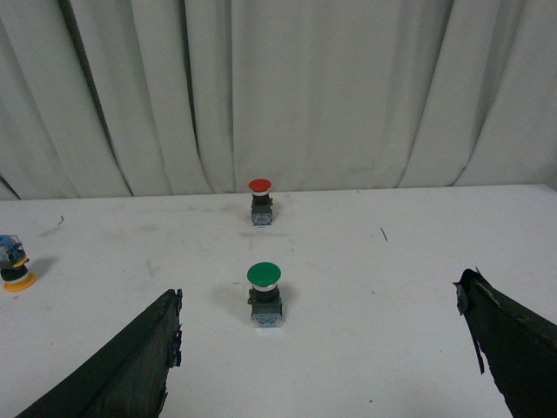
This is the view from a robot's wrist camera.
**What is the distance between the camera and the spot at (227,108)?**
about 0.603 m

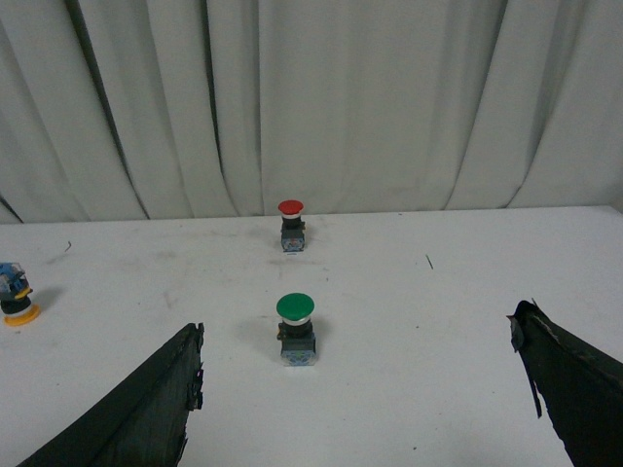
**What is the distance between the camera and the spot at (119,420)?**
about 0.067 m

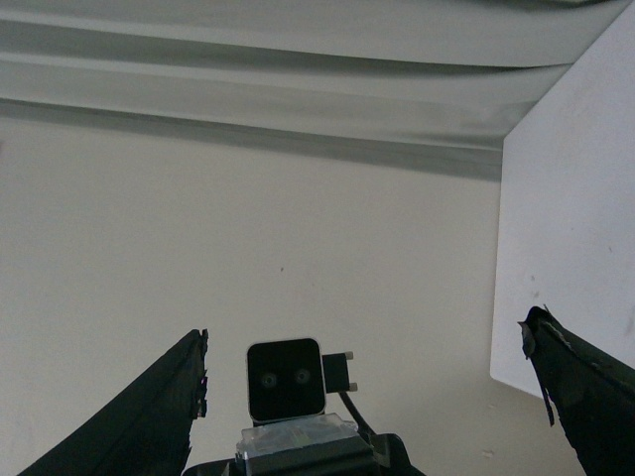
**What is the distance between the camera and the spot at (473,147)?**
about 0.788 m

